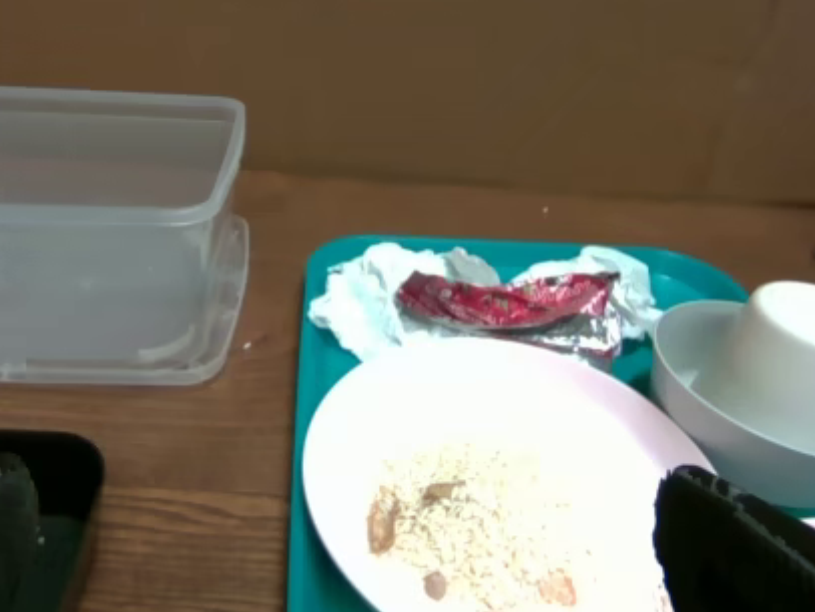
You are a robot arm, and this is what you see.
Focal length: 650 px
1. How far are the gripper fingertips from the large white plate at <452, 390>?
246 mm
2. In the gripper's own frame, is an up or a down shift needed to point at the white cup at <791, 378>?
down
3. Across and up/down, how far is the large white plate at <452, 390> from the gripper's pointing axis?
right 53 mm, then down 133 mm
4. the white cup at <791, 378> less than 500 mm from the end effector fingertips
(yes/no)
yes
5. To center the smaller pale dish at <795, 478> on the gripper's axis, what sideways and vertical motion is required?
right 194 mm, then down 136 mm
